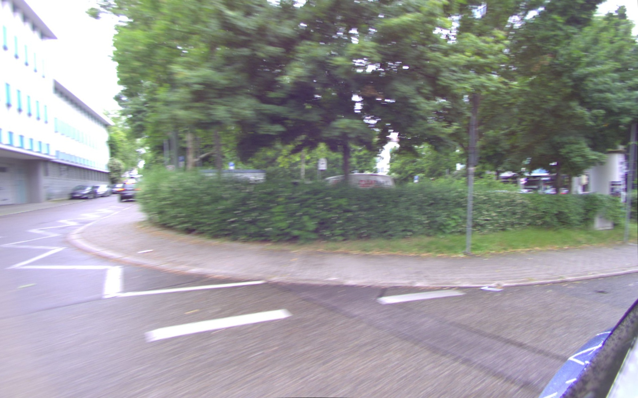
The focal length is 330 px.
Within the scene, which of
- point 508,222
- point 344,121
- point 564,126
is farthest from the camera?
point 564,126

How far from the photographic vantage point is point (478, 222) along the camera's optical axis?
10291 mm

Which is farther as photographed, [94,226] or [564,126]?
[564,126]

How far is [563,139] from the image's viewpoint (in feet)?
35.7

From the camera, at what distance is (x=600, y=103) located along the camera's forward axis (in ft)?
36.0

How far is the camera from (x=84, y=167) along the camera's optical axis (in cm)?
4374

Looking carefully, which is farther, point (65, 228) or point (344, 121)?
point (65, 228)

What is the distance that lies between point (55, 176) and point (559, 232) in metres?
41.6

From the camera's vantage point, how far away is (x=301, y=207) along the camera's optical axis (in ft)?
26.2

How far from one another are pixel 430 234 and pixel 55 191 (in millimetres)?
38147

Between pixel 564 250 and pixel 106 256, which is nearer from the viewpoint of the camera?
pixel 106 256

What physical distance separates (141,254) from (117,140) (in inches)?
2300

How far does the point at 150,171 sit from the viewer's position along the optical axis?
11947mm

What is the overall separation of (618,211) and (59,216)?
23768 mm

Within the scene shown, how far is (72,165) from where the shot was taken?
39491mm

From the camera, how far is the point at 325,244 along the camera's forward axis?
801 cm

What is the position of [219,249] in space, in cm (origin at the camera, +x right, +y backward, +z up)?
(-213, -735, -117)

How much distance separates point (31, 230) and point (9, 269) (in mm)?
6668

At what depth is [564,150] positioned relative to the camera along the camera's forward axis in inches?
415

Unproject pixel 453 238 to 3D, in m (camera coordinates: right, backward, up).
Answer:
(3.79, -9.02, -1.13)

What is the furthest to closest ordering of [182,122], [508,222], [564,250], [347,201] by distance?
[508,222] > [564,250] > [347,201] > [182,122]

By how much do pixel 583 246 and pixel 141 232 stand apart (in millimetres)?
12849

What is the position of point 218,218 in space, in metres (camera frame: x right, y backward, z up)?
(-2.43, -8.29, -0.57)
